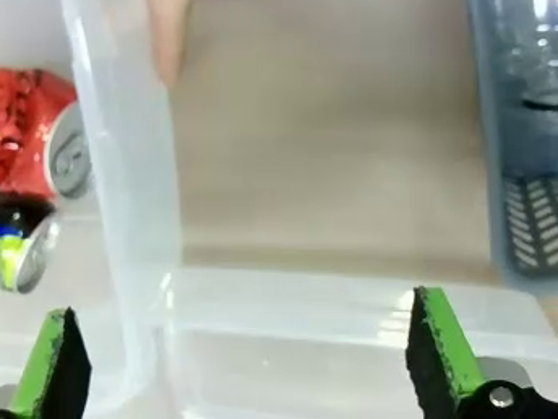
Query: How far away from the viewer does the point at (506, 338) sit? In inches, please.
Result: 12 in
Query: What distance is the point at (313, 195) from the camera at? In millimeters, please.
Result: 387 mm
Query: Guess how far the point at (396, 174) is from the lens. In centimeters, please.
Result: 37 cm
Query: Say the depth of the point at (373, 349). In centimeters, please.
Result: 42 cm
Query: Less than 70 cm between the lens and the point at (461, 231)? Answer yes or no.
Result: yes
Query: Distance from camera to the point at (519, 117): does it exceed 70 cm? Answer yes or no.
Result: no
